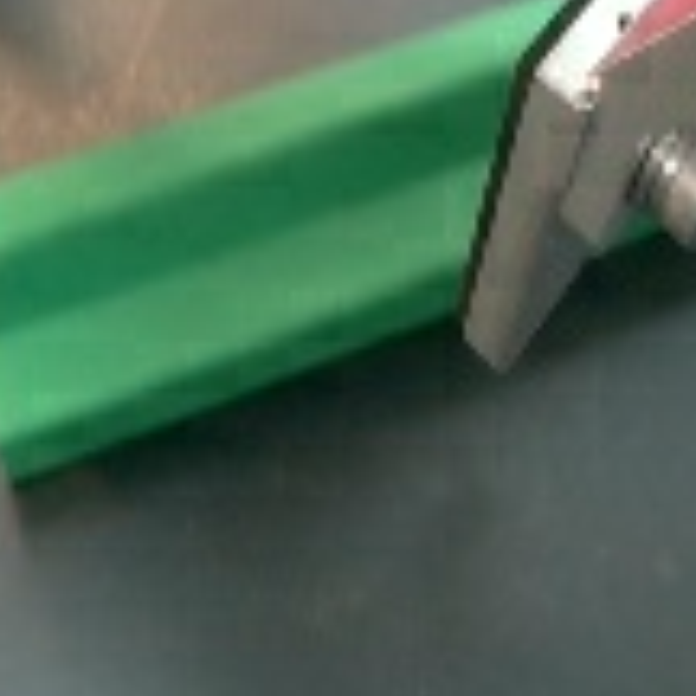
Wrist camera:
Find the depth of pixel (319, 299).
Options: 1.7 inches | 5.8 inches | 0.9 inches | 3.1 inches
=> 5.8 inches
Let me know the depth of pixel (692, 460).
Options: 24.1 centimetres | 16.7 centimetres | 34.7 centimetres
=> 16.7 centimetres
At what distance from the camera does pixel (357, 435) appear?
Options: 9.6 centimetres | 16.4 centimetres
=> 16.4 centimetres
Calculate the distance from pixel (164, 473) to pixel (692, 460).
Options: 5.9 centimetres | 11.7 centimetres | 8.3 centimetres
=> 8.3 centimetres
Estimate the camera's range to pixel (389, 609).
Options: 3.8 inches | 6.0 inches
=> 6.0 inches
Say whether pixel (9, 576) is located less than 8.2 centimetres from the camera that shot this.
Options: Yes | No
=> No
